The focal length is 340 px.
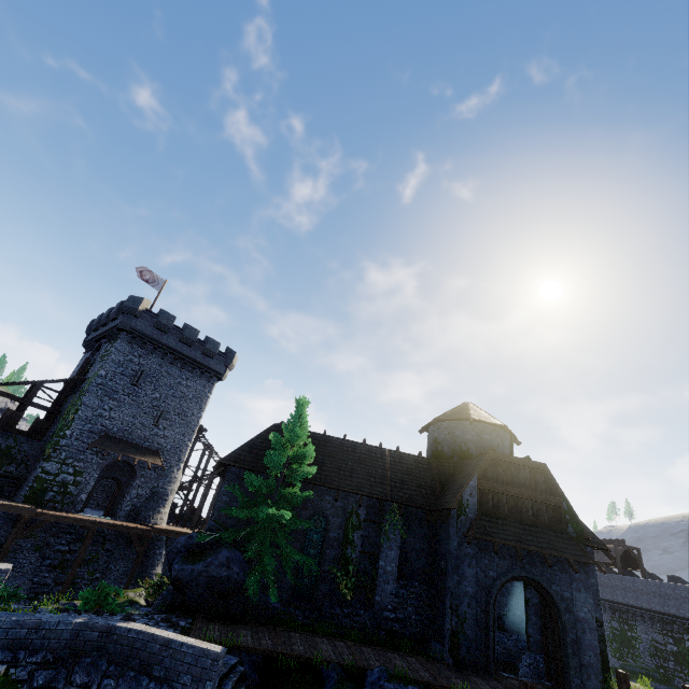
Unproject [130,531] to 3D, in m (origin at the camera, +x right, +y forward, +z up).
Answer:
(-15.65, 25.23, -13.68)

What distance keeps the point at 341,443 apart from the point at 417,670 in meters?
11.2

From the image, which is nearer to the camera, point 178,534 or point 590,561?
point 590,561

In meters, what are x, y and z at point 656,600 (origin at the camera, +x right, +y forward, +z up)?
(30.48, 33.69, -25.00)

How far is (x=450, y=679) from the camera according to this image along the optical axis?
12.3 m

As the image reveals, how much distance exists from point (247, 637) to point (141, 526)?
19.1 m

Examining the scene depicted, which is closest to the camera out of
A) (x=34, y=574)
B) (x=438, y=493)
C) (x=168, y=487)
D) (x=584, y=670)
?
(x=584, y=670)

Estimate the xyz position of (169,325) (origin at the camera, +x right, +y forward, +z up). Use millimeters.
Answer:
(-16210, 31922, 1746)

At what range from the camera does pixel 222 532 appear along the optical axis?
1445cm

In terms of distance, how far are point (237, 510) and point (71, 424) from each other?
1986 centimetres

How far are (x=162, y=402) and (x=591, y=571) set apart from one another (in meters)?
33.3

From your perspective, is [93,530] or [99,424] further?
[99,424]

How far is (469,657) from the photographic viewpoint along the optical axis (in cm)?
1404

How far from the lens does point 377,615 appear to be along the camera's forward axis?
16.6 meters

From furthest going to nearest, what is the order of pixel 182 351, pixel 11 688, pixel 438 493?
pixel 182 351 → pixel 438 493 → pixel 11 688

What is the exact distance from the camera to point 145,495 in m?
28.9

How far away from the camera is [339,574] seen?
675 inches

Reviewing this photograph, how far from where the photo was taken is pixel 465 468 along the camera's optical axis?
1970cm

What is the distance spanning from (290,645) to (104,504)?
30.1 meters

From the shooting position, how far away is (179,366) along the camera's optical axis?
3297 cm

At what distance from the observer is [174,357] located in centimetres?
3250

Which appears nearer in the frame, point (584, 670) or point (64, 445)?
point (584, 670)

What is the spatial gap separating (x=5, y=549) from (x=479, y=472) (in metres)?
27.5
